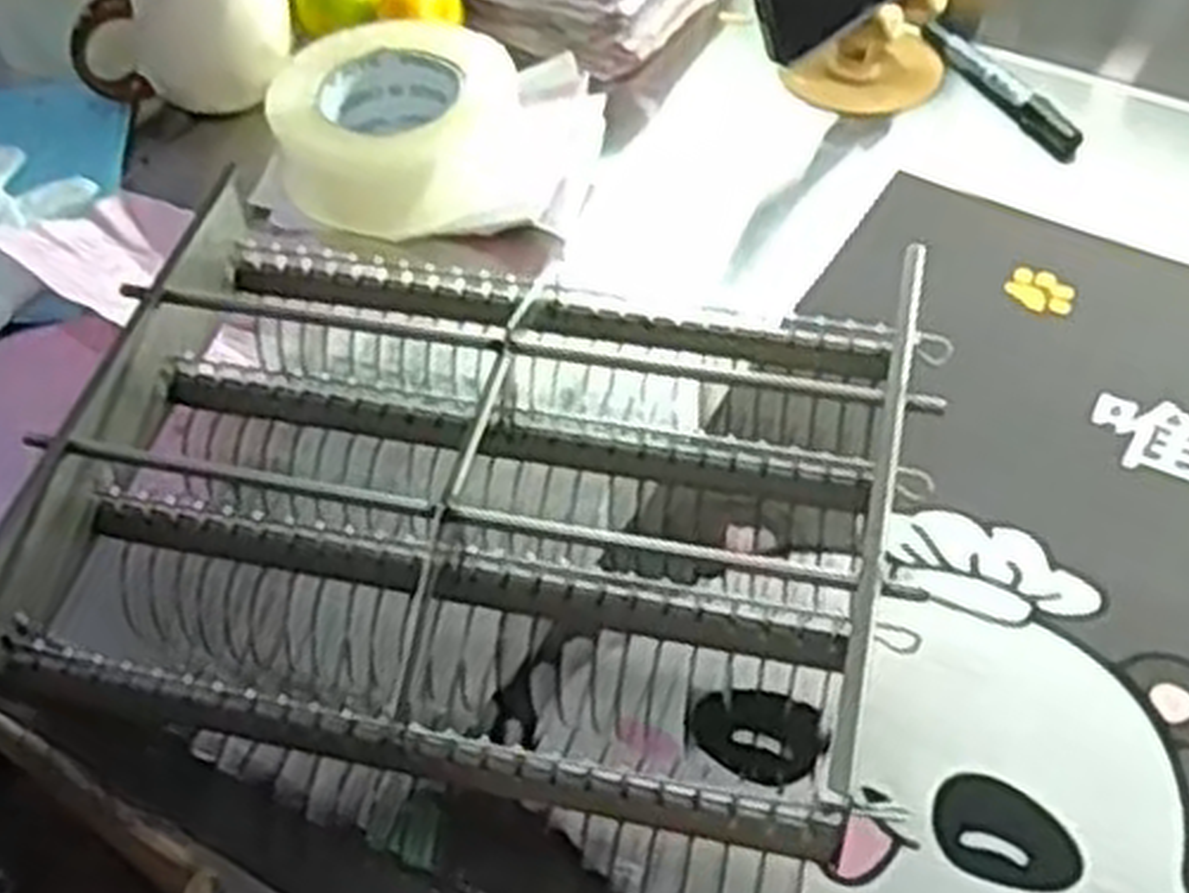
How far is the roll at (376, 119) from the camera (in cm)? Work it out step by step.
Opposite edges: (266, 129), (516, 129)
True size ~ 13.8 cm
Size in the image = 516 - 266 = 250 px
Focal length ~ 1410 px
Distance = focal length * true size / size in the image = 1410 * 13.8 / 250 = 77.8 cm
